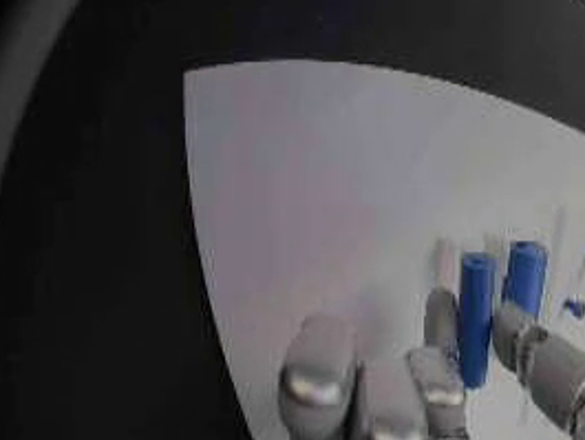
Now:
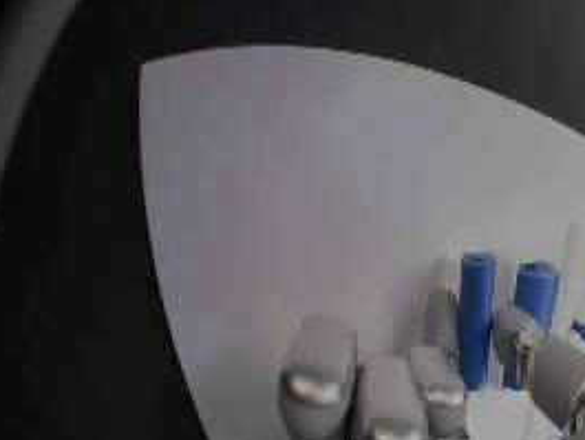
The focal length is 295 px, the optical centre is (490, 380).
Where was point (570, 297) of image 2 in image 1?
[561, 277]
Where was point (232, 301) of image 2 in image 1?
[261, 282]
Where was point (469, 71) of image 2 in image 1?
[463, 76]
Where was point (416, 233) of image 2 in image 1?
[420, 220]
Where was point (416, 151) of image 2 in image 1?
[418, 149]
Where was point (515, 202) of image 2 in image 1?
[507, 191]
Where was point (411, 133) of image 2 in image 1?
[414, 133]
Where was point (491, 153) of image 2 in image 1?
[484, 148]
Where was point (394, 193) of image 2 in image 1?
[400, 186]
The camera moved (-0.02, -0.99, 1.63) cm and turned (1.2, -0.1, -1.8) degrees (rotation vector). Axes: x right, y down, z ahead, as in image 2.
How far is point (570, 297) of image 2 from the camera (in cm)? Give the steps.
Match in image 1: (561, 277)
Lens distortion: too large to triangulate
Estimated depth ≈ 23.0 cm
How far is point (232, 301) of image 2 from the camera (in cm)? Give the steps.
Match in image 1: (261, 282)
Lens distortion: too large to triangulate
Estimated depth ≈ 7.5 cm
